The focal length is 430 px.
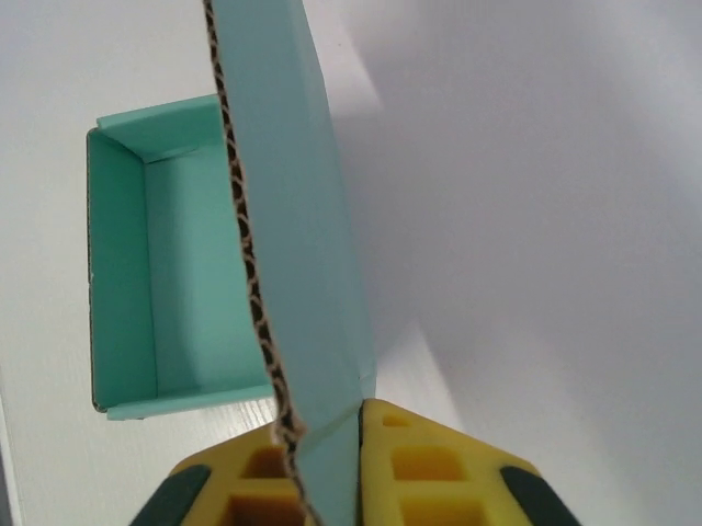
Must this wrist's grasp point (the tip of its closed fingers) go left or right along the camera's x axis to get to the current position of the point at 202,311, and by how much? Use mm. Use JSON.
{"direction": "left", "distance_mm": 85}

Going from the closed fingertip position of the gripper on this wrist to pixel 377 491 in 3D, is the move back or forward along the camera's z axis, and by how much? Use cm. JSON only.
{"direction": "back", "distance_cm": 3.5}

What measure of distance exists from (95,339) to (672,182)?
283 mm

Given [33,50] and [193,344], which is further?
[33,50]

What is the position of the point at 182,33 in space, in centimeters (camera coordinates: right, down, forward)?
(-11.4, -15.3, 28.4)

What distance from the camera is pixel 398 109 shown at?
235 millimetres

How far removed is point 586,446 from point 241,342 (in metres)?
0.17

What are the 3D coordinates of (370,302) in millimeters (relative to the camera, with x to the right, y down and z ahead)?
(9, 21, 217)

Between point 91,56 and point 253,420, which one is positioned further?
point 91,56

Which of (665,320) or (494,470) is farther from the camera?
(665,320)

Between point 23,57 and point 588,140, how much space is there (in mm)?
390

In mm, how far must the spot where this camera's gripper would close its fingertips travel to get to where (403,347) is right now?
118

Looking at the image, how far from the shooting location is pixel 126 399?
215 millimetres

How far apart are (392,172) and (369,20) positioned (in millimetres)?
98

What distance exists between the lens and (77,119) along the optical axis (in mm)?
292

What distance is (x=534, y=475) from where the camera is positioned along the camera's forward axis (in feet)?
0.20

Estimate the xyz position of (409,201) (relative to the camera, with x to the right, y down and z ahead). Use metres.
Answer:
(0.029, -0.032, 0.223)

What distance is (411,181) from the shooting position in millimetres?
225

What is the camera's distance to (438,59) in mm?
235

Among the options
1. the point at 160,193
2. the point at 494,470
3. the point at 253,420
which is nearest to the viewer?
the point at 494,470

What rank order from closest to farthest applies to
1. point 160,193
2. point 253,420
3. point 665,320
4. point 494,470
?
1. point 494,470
2. point 665,320
3. point 253,420
4. point 160,193

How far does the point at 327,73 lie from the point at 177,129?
3.64 inches

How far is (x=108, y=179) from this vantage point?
0.24 meters

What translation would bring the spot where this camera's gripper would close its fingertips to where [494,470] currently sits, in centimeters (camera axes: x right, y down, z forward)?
(2.0, -0.5, -3.1)

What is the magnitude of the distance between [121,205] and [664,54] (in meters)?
0.29

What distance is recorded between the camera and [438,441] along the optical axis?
0.07 m

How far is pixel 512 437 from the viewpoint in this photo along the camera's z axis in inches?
7.48
